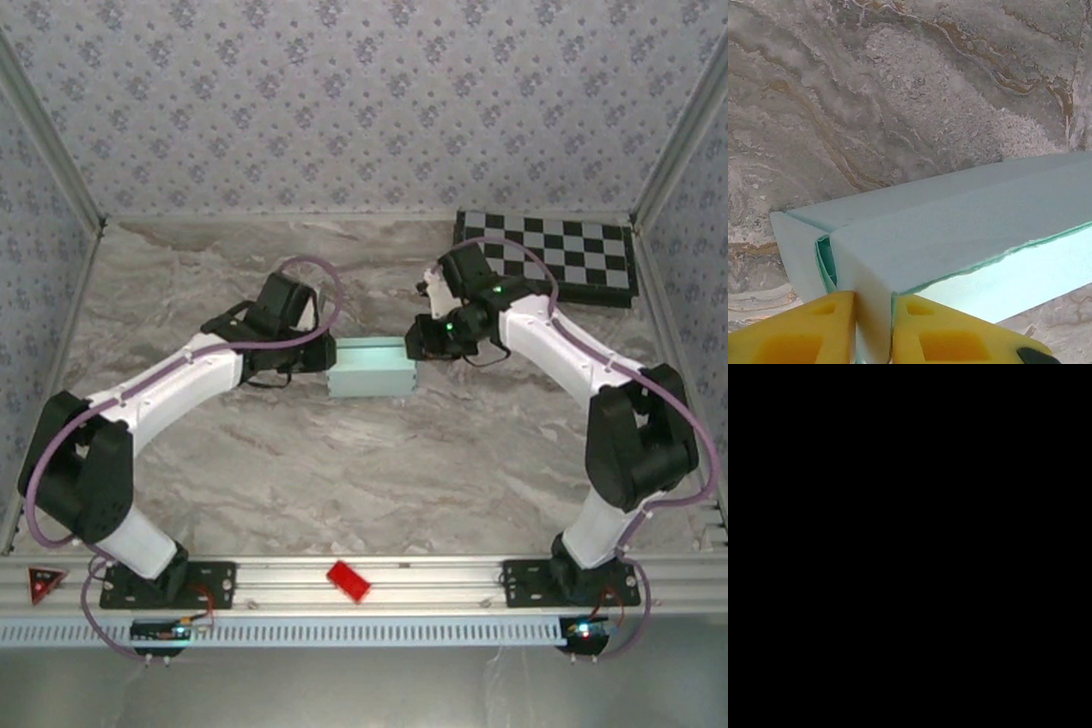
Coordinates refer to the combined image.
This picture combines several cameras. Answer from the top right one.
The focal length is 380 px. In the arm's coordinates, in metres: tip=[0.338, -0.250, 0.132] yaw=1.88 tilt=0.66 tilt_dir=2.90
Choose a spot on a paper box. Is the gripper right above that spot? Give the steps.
Paper box: at (975, 229)
Going straight down, the gripper lands at: (870, 312)
Offset right in the picture ≈ 0.029 m
Offset up in the picture ≈ 0.020 m
Picture right, in the arm's axes = (cos(yaw), sin(yaw)) = (cos(1.88), sin(1.88)) = (-0.304, 0.953)
Picture up, in the arm's axes = (-sin(yaw), cos(yaw)) = (-0.953, -0.304)
Move = offset right * picture right + offset up * picture up = 0.029 * (-0.304, 0.953) + 0.020 * (-0.953, -0.304) = (-0.028, 0.022) m
New position = tip + move = (0.338, -0.250) + (-0.028, 0.022) = (0.310, -0.228) m
Distance to move = sqrt((-0.028)^2 + 0.022^2) = 0.036 m
Lined up (within 0.02 m)? 0.036 >= 0.02, so no
